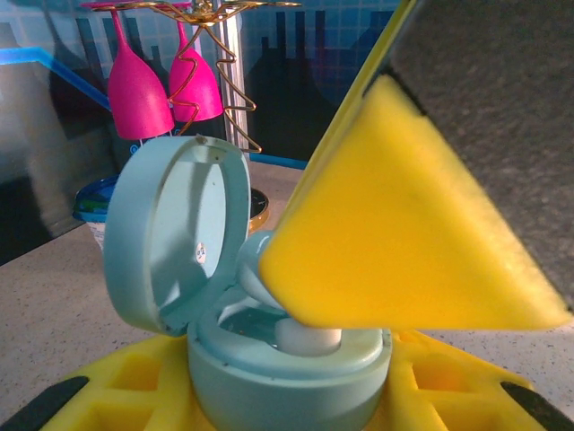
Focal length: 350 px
Q1. Between the spot at 569,201 and the light-blue charging case at 287,382, what's the distance in mm? A rough figure will do. Leave out the unit.
A1. 43

Q2. Would you say the spot at 555,347 or the light-blue charging case at 287,382 is farther from the camera?
A2. spot at 555,347

Q3. Can you measure the spot at 216,189 to the spot at 117,334 in mm? A rough figure will do. Leave out the unit.
A3. 338

Q4. I'd like to know which is nearer the camera: the spot at 218,329 or the spot at 300,65.
A4. spot at 218,329

Q5. How far apart, point to point, are the spot at 218,329 and the spot at 21,217 in mm? A rough figure will do. Leave out the unit.
A5. 564

